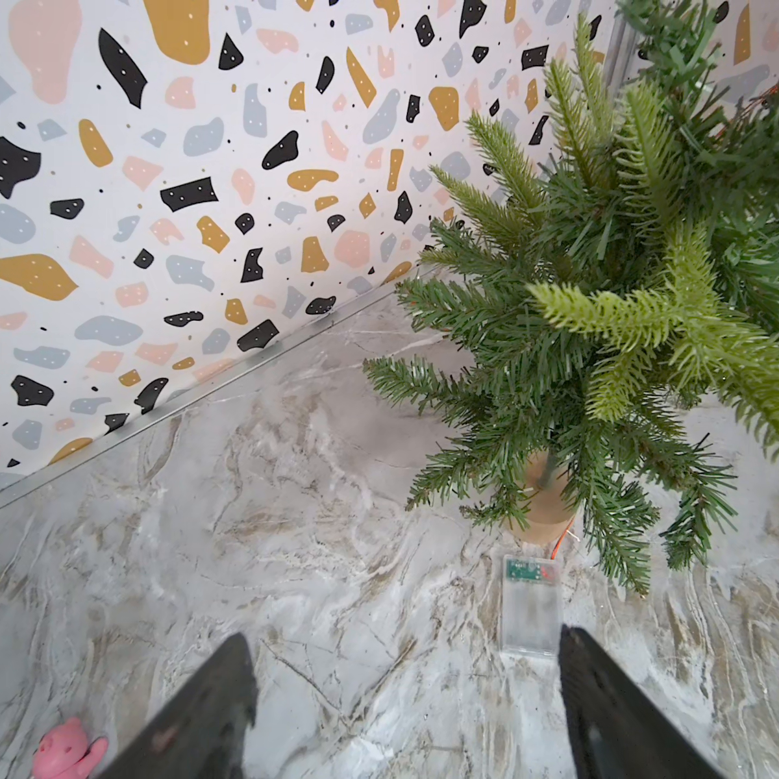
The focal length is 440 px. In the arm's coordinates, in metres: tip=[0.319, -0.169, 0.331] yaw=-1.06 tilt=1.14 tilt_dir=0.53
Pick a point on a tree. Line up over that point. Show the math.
Tree: pixel (639, 293)
Where the gripper would land: (424, 744)
Gap right in the image: about 0.083 m
Gap up in the image: about 0.108 m
Image right, in the arm's axes = (cos(yaw), sin(yaw)) = (cos(-1.06), sin(-1.06)) = (0.489, -0.872)
Image up, in the arm's axes = (-sin(yaw), cos(yaw)) = (0.872, 0.489)
Move = gap right * image right + gap up * image up = 0.083 * (0.489, -0.872) + 0.108 * (0.872, 0.489) = (0.135, -0.020) m
Target = tip + move = (0.319, -0.169) + (0.135, -0.020) = (0.454, -0.189) m
Length of the move = sqrt(0.135^2 + (-0.020)^2) = 0.136 m
Lined up before the move (within 0.02 m)? 0.136 >= 0.02, so no
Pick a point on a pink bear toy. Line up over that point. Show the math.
Pink bear toy: pixel (60, 750)
Where the gripper would land: (424, 744)
Gap right in the image: about -0.275 m
Gap up in the image: about -0.004 m
Image right, in the arm's axes = (cos(yaw), sin(yaw)) = (cos(-1.06), sin(-1.06)) = (0.489, -0.872)
Image up, in the arm's axes = (-sin(yaw), cos(yaw)) = (0.872, 0.489)
Move = gap right * image right + gap up * image up = -0.275 * (0.489, -0.872) + (-0.004) * (0.872, 0.489) = (-0.138, 0.238) m
Target = tip + move = (0.319, -0.169) + (-0.138, 0.238) = (0.181, 0.069) m
Length of the move = sqrt((-0.138)^2 + 0.238^2) = 0.275 m
Lined up before the move (within 0.02 m)? 0.275 >= 0.02, so no
